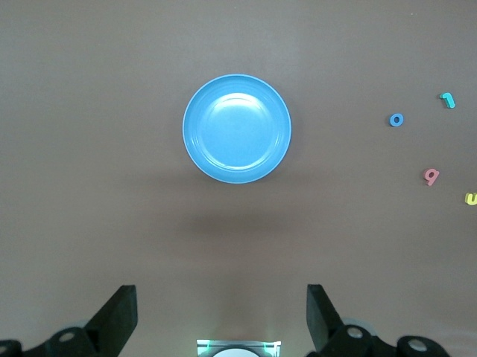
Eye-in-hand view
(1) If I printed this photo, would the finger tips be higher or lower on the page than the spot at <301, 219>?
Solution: lower
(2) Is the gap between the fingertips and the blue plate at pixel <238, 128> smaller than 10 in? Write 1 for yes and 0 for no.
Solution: 0
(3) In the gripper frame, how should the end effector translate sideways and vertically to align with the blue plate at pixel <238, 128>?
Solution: right by 0.2 in, up by 5.1 in
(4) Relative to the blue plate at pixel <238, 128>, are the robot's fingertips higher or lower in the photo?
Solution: lower
